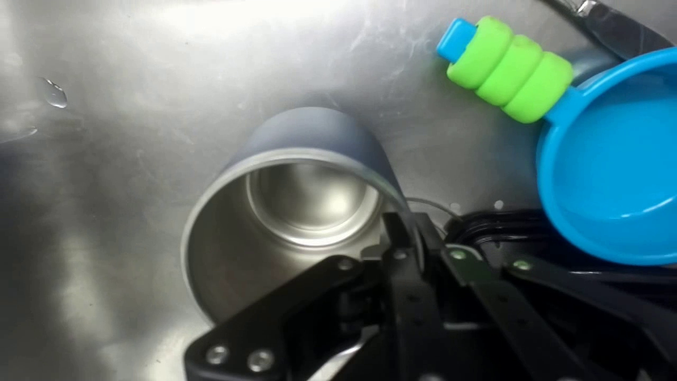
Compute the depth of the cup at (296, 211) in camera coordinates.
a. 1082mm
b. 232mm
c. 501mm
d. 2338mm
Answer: b. 232mm
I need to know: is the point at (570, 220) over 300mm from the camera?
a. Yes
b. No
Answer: b. No
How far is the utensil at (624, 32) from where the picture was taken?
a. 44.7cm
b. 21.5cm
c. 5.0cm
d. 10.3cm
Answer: b. 21.5cm
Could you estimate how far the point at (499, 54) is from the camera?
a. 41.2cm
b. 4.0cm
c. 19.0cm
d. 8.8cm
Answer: c. 19.0cm
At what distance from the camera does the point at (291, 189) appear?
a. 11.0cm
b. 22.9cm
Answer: b. 22.9cm
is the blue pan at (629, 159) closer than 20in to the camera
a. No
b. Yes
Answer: b. Yes
